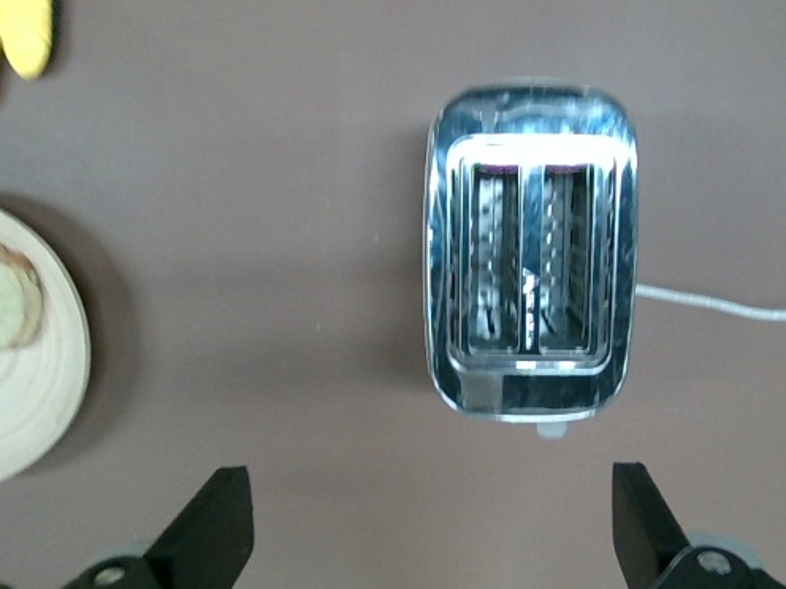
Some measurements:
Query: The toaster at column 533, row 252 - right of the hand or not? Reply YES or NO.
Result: YES
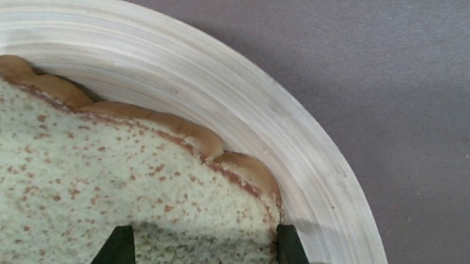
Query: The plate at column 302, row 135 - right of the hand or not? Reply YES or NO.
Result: YES
